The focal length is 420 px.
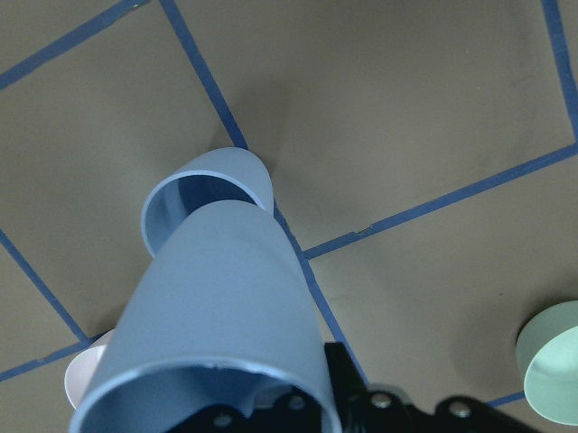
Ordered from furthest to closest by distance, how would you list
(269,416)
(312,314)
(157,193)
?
1. (157,193)
2. (312,314)
3. (269,416)

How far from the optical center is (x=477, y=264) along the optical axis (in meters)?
0.368

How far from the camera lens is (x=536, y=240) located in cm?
35.7

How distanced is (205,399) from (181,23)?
25.5 centimetres

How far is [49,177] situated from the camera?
13.88 inches

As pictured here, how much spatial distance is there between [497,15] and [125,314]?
30.4 cm

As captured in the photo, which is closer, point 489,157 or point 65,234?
point 489,157

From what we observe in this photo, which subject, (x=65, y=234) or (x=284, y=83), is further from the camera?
(x=65, y=234)

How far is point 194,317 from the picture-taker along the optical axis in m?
0.118

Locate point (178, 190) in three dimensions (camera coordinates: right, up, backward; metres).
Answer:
(-0.084, 0.016, -0.300)

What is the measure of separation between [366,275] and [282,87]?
0.588 feet

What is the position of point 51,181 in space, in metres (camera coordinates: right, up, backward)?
(-0.207, 0.027, -0.354)

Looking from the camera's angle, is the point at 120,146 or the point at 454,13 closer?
the point at 454,13

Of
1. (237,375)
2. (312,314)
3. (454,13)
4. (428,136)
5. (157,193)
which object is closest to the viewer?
(312,314)

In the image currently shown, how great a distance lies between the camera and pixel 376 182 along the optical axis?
34.2 centimetres

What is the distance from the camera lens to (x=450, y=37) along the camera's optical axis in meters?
0.297

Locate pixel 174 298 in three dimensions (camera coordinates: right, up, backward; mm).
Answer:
(-37, -26, -127)

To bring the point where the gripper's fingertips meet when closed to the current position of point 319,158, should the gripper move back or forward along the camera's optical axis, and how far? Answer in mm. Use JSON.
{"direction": "forward", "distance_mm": 177}

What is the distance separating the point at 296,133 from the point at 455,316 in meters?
0.226

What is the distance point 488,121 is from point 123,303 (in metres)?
0.360

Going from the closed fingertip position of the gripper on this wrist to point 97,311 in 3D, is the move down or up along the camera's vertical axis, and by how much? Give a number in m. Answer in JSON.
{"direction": "down", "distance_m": 0.036}

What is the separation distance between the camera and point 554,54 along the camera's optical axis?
0.299 meters

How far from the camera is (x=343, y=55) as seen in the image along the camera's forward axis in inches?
12.01

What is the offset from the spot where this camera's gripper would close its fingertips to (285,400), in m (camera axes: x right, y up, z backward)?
(-0.013, 0.009, 0.045)

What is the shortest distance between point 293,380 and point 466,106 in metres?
0.271

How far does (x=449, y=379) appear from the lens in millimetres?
421

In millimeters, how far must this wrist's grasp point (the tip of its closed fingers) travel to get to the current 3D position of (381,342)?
265
